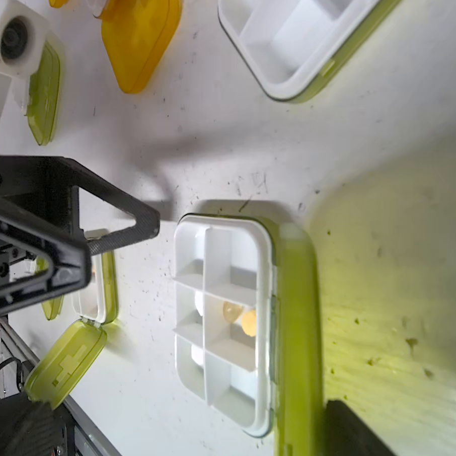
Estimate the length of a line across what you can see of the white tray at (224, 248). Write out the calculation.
Physical size ≈ 9.2 cm
Edges: (224, 218), (224, 414)
Apparent size = 414 - 218 = 196 px
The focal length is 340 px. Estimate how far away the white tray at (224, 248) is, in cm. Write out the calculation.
Distance from the camera = focal length · physical size / apparent size = 340 · 9.2 / 196 = 16.0 cm
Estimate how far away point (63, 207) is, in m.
0.219
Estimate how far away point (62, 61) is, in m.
0.353
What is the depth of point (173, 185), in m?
0.216
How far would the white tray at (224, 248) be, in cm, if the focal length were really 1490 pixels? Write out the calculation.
Distance from the camera = focal length · physical size / apparent size = 1490 · 9.2 / 196 = 69.9 cm
